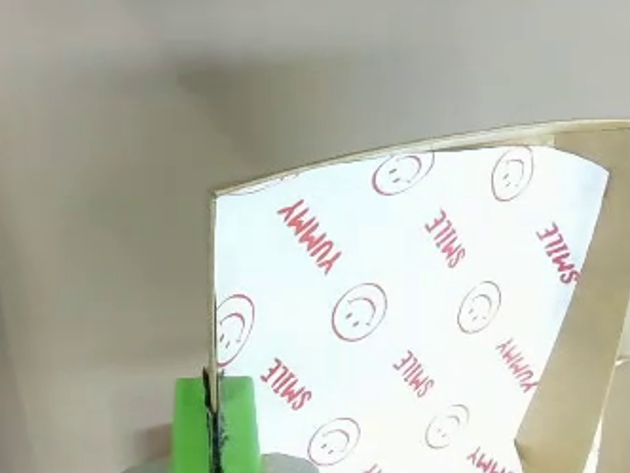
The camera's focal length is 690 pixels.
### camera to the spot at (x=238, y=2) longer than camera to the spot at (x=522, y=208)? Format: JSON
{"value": true}

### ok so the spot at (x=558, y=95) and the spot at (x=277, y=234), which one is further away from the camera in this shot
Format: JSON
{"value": "spot at (x=558, y=95)"}

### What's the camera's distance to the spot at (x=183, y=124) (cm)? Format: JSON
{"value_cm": 34.6}

